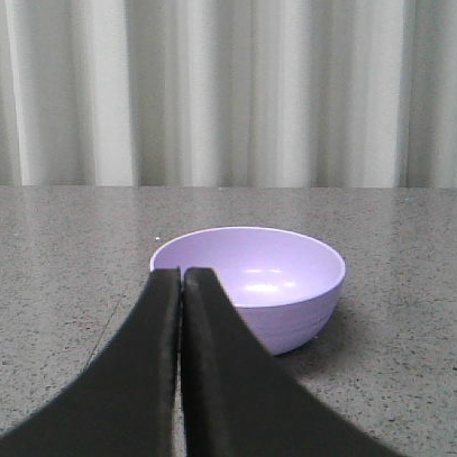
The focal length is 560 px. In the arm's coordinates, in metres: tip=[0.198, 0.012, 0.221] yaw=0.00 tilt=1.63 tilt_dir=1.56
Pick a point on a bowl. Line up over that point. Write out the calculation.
Bowl: pixel (257, 284)
Where the gripper would land: below the image
Gap right in the image: about 0.056 m
Gap up in the image: about 0.285 m
Image right, in the arm's axes = (cos(yaw), sin(yaw)) = (cos(0.00), sin(0.00)) = (1.000, 0.000)
Image up, in the arm's axes = (-sin(yaw), cos(yaw)) = (0.000, 1.000)
Move = gap right * image right + gap up * image up = 0.056 * (1.000, 0.000) + 0.285 * (0.000, 1.000) = (0.056, 0.285) m
Target = tip + move = (0.198, 0.012) + (0.056, 0.285) = (0.254, 0.297) m
Distance to move = sqrt(0.056^2 + 0.285^2) = 0.290 m
Lined up before the move (within 0.02 m)? 0.290 >= 0.02, so no
